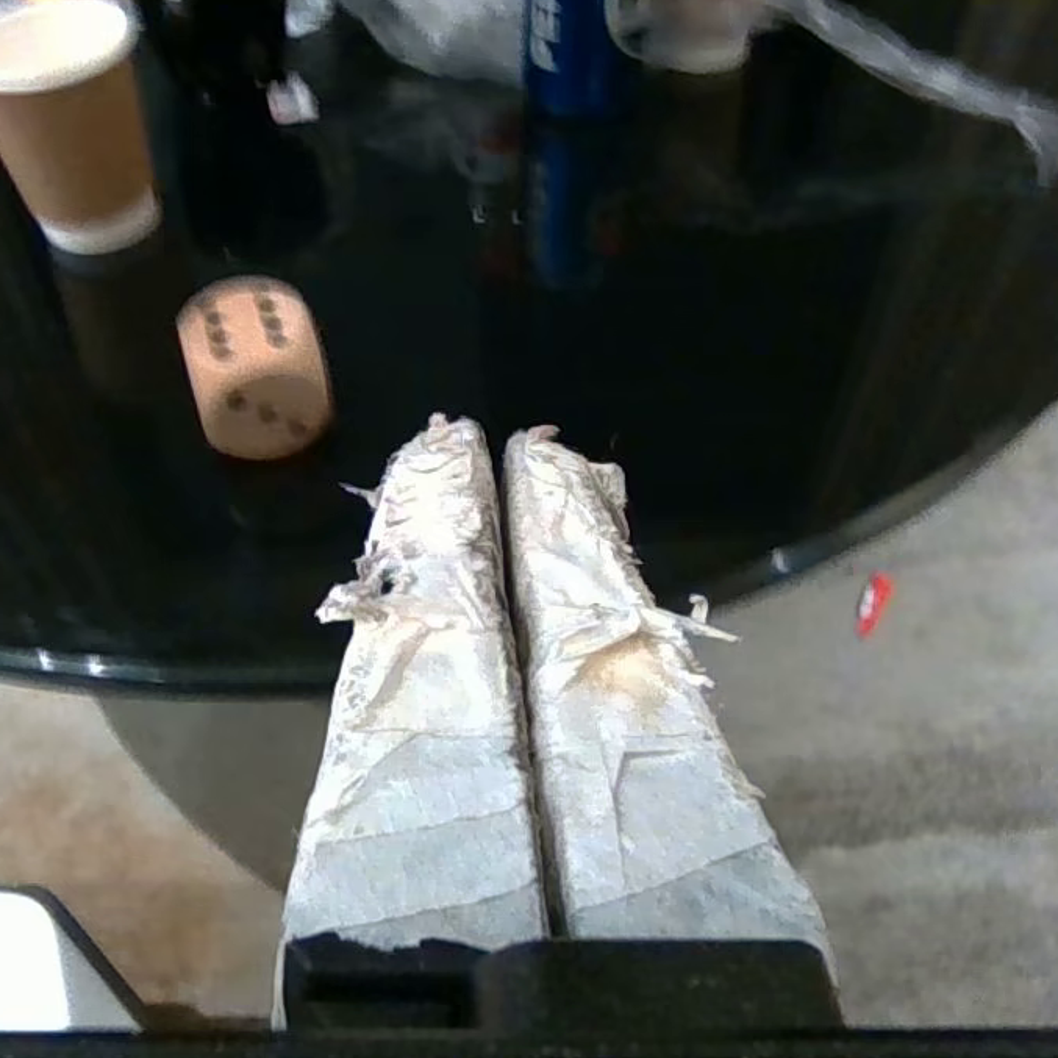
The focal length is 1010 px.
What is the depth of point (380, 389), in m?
0.43
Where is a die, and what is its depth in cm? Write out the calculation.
Location: (247, 327)
Opposite edges: (233, 277), (278, 457)
Size in the image = √((278 - 233)² + (457 - 277)²) = 186 px
Actual size ≈ 7.3 cm
Distance from the camera = focal length × actual size / size in the image = 1010 × 7.3 / 186 = 39.6 cm
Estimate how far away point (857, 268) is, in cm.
45.6
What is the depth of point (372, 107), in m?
0.56
